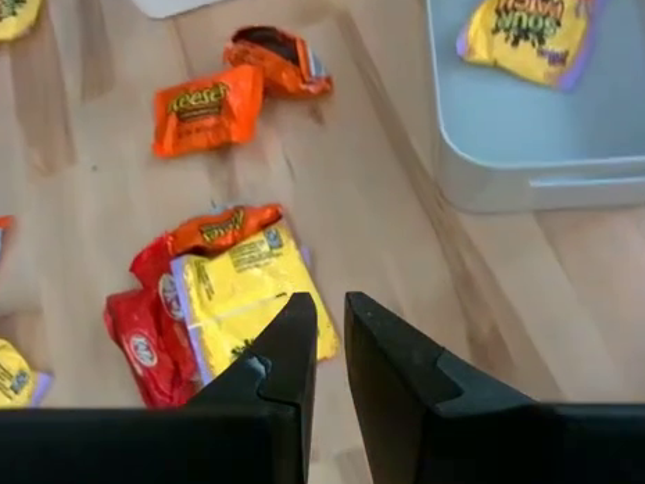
Prompt: From this vantage point, how far off is the point at (275, 236) (centimeters)? No need to be exact. Tell me briefly.
Response: Estimated at 26 cm.

Prompt: whether the point at (620, 167) is farther from the viewer than the point at (75, 185)
Yes or no?
Response: No.

Prompt: Checking: how far is the point at (229, 61) from my camera right now (centimeters)? No need to be exact. Tell me briefly.
Response: Somewhere near 29 cm.

Prompt: quick q: the point at (212, 111) under 18 cm from the cam? Yes or no?
Response: No.

